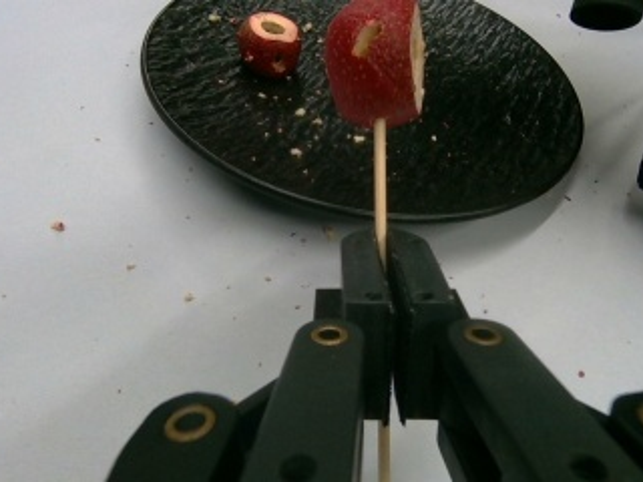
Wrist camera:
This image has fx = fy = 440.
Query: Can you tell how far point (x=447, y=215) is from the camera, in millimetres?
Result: ~151 millimetres
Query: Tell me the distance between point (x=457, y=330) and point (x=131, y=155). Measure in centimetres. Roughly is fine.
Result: ~16 centimetres
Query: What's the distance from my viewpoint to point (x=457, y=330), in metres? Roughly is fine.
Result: ~0.07 metres
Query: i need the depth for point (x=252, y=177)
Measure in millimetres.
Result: ~151 millimetres
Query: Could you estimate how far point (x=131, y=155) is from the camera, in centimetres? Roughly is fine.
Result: ~18 centimetres
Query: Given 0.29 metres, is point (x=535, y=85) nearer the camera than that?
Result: yes
